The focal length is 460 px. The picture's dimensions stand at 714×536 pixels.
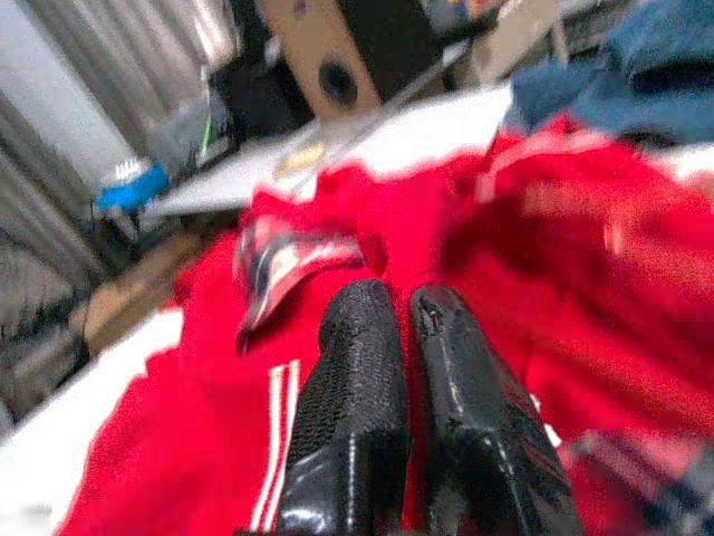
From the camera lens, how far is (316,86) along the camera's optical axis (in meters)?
1.01

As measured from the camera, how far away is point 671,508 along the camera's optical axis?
0.463ft

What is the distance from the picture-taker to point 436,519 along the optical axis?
2.55 inches

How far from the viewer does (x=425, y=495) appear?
0.213 feet

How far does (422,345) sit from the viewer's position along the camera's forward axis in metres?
0.07

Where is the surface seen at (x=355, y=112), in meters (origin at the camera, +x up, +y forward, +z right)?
(0.341, 0.989, -0.014)

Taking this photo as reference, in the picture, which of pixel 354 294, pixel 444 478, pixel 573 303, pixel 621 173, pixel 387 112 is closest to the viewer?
pixel 444 478

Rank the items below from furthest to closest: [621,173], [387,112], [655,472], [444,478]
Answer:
[387,112], [621,173], [655,472], [444,478]

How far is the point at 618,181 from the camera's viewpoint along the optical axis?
10.54 inches

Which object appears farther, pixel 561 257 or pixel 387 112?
pixel 387 112

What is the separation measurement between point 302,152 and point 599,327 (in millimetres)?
854

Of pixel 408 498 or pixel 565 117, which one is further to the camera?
pixel 565 117

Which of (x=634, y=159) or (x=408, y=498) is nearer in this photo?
(x=408, y=498)

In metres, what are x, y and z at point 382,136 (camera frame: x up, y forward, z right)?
(0.234, 0.807, 0.036)

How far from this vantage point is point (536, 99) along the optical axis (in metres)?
0.49

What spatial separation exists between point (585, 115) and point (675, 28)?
92mm

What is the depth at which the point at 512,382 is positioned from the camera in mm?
66

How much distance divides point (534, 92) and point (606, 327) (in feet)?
1.30

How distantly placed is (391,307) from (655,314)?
0.14 meters

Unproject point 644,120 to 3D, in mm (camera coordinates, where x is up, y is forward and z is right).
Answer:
(110, 333, 207)

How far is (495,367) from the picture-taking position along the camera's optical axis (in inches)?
2.62

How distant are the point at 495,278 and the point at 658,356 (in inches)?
2.71

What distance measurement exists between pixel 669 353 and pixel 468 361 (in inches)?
5.42
